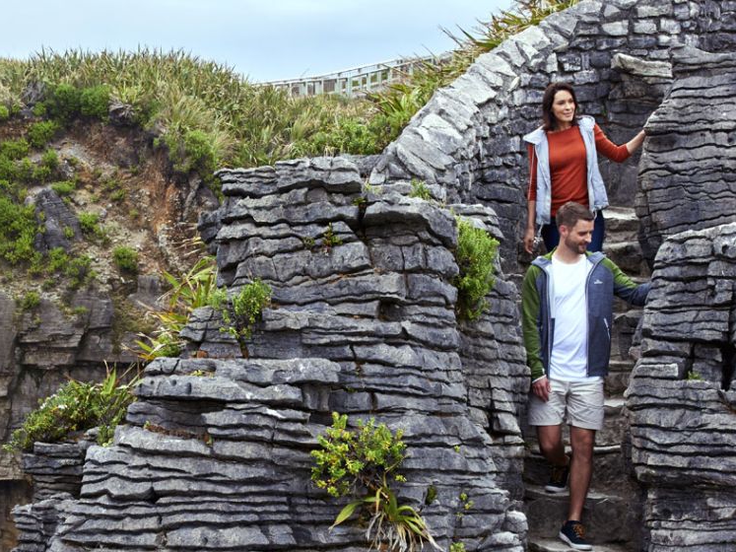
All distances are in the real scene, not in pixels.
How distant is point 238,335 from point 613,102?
5439mm

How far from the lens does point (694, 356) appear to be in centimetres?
814

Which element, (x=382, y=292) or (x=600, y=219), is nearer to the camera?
(x=382, y=292)

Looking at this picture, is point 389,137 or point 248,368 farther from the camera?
point 389,137

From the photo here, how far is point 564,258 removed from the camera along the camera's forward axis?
27.0 ft

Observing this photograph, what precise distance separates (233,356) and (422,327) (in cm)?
109

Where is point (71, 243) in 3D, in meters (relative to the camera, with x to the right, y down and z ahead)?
(-4.89, -0.53, 21.87)

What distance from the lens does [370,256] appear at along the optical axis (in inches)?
304

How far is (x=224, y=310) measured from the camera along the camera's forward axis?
24.3 feet

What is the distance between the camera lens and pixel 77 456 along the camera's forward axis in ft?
33.8

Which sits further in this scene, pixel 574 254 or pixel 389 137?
pixel 389 137

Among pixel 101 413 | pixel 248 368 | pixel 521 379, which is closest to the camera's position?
pixel 248 368

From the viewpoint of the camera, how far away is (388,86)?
13.4 meters

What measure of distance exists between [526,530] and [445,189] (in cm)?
321

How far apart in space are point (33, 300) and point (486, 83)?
484 inches

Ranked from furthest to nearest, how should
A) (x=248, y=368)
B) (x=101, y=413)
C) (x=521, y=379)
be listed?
(x=101, y=413), (x=521, y=379), (x=248, y=368)

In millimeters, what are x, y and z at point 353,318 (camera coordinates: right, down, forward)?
(-85, 237, 7445)

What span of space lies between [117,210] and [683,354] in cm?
1544

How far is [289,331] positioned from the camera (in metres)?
7.35

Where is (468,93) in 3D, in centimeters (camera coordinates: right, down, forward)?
(79, -145, 1076)

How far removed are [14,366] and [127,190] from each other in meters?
3.46

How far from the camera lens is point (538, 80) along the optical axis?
37.5 ft

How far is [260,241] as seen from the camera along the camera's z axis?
7663 mm
